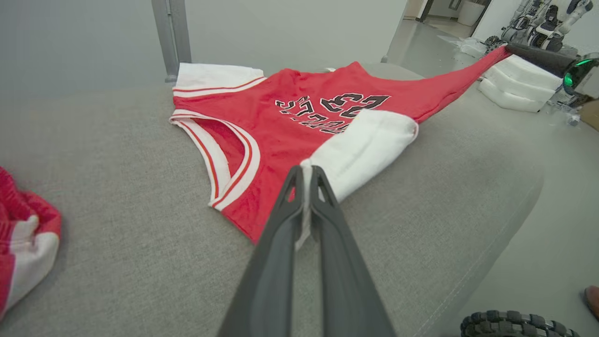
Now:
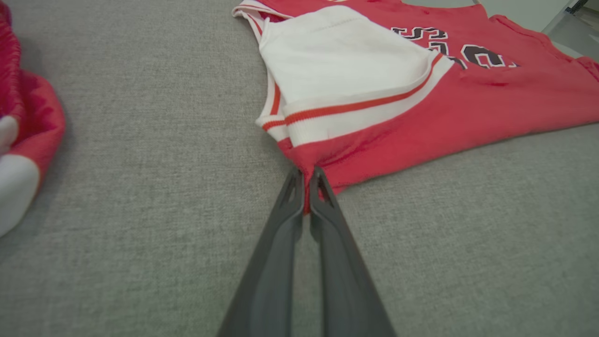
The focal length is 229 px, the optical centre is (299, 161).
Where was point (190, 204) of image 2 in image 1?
[145, 231]
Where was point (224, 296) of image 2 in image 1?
[173, 264]
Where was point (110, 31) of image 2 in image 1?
[58, 150]
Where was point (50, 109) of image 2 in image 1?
[46, 207]
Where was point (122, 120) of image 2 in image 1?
[91, 202]
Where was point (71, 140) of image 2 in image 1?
[64, 221]
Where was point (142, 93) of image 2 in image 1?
[97, 184]
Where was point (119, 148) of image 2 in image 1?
[94, 217]
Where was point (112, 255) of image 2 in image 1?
[110, 265]
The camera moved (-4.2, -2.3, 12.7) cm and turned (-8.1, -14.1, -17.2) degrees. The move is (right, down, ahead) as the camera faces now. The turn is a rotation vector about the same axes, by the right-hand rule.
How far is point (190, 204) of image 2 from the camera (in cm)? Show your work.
Match in image 1: (145, 231)
Lens distortion: small
With the camera's turn undone = (145, 231) rotated by (8.1, 14.1, 17.2) degrees = (211, 157)
Parallax in y = 157 - 204 = -47 px
Pixels from centre = 157 - 161 = -4 px
Depth = (focal length * move down - pixels from centre * move ahead) / parallax = (229 * (-2.3) - (-4) * 12.7) / (-47) = (-526.7 - (-50.8)) / (-47) = -475.9 / (-47) = 10.1 cm
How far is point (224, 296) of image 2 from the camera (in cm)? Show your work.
Match in image 1: (173, 264)
Lens distortion: small
With the camera's turn undone = (173, 264) rotated by (8.1, 14.1, 17.2) degrees = (225, 192)
Parallax in y = 192 - 296 = -104 px
Pixels from centre = 192 - 161 = 31 px
Depth = (focal length * move down - pixels from centre * move ahead) / parallax = (229 * (-2.3) - 31 * 12.7) / (-104) = (-526.7 - 393.7) / (-104) = -920.4 / (-104) = 8.8 cm
